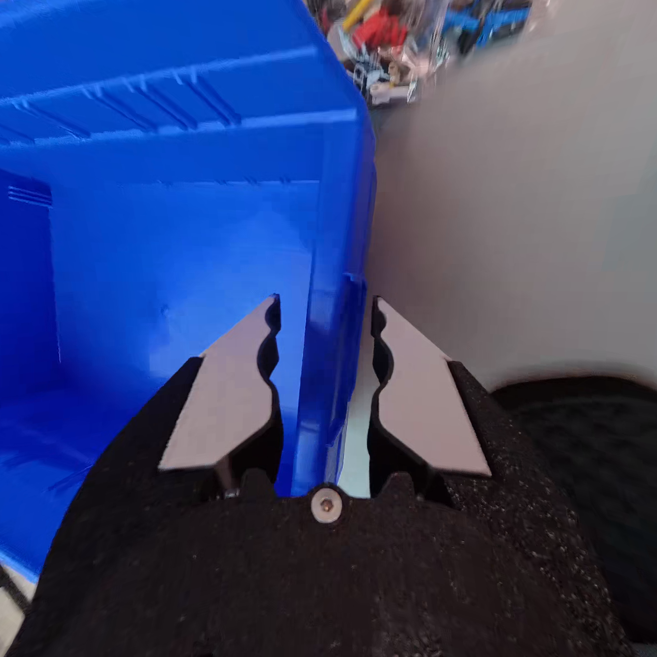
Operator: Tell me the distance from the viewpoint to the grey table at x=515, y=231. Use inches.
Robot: 7.2 inches
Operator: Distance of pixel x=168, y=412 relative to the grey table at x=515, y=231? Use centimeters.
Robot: 21.7 centimeters
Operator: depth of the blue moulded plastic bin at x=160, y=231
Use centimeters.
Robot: 20.5 centimeters
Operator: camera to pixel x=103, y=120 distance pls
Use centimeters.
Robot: 13.0 centimeters
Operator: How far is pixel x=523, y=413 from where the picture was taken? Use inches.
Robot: 7.1 inches
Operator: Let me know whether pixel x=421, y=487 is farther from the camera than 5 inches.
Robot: no
